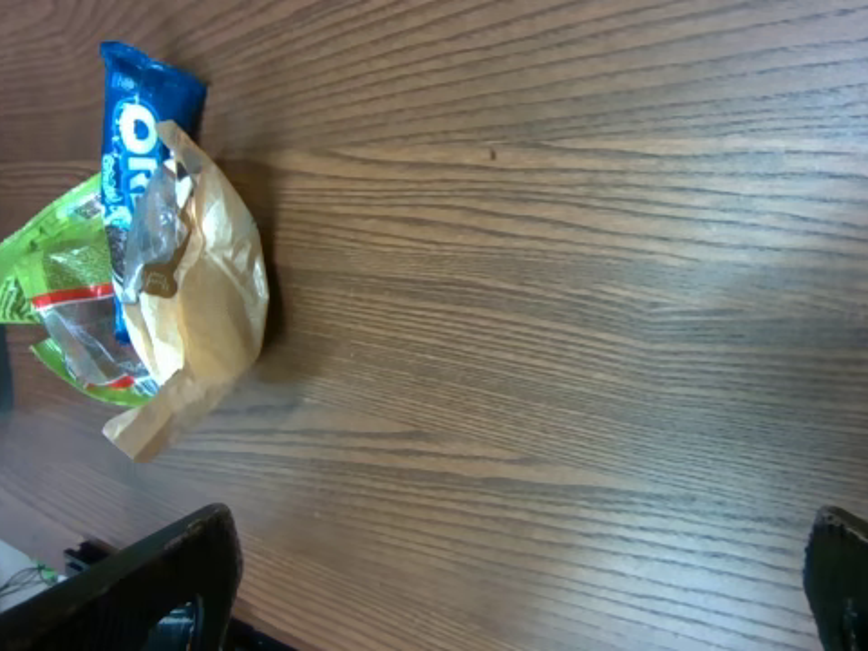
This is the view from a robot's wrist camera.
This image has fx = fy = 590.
Test item: indicate whether the tan packet located at [192, 326] is located left or right of the gripper.
Left
how much up/down does the arm need to go, in the gripper's own frame, to face the blue packet located at [156, 93] straight on
I need it in cm.
Up by 5.1 cm
Checking: how far is the green packet located at [40, 281] from my camera right now (cm)?
39.5 cm
distance left right from fingers to the blue packet located at [156, 93] (cm)?
Left by 23.3 cm
L/R offset to the green packet located at [40, 281] from the tips (cm)?
Left by 32.7 cm
